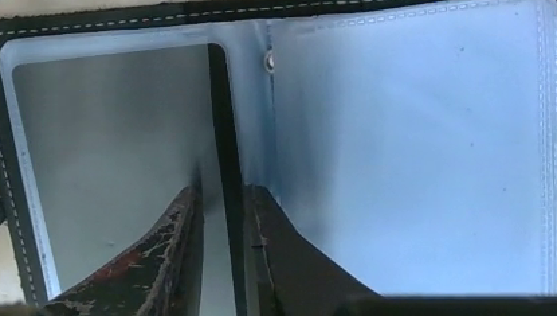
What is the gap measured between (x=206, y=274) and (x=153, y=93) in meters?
0.05

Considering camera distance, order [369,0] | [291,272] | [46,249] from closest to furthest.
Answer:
[291,272] < [369,0] < [46,249]

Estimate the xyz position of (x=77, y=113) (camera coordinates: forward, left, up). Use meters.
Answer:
(0.148, 0.053, 0.012)

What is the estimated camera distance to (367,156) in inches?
5.65

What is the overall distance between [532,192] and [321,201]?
50mm

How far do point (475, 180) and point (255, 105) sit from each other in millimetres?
56

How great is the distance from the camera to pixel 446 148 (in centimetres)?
14.1

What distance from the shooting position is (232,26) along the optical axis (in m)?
0.14

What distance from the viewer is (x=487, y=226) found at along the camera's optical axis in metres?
0.15

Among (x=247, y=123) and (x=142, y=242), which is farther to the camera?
(x=247, y=123)

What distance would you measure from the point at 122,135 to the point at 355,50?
6.3 centimetres

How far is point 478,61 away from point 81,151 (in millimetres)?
101

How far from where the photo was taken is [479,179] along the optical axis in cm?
14.3

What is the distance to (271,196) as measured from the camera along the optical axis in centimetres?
13.6

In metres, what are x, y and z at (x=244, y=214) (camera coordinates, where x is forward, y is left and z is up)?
(0.152, 0.009, -0.014)

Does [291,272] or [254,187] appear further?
[254,187]

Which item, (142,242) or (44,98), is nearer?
(142,242)

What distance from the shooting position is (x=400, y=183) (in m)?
0.14

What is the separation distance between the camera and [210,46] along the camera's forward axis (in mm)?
140

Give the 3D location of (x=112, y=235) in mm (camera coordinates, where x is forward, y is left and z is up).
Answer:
(159, 46, -21)

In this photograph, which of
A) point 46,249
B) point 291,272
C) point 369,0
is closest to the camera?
point 291,272

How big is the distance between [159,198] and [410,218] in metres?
0.07

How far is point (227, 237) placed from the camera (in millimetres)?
156
